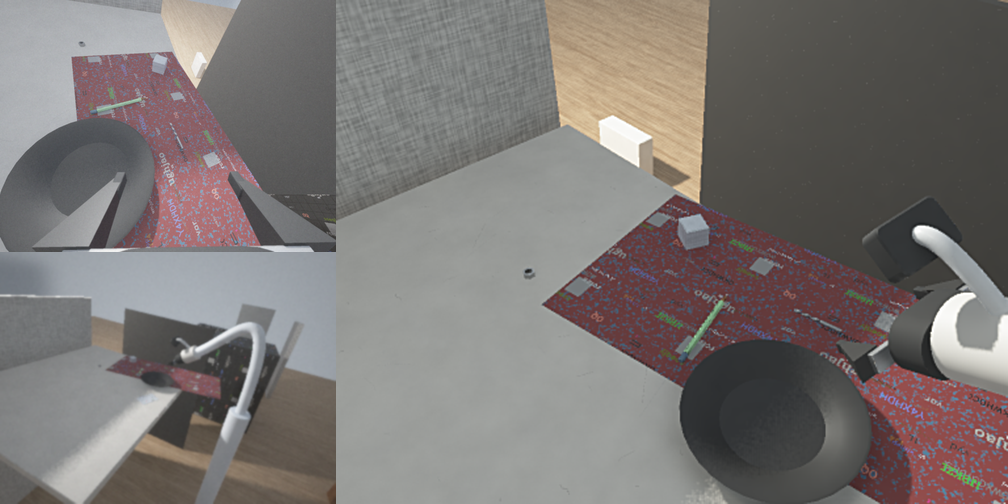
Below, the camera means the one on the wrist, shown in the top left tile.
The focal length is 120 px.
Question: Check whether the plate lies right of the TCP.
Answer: No

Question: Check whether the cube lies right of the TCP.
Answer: No

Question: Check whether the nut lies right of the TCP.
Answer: No

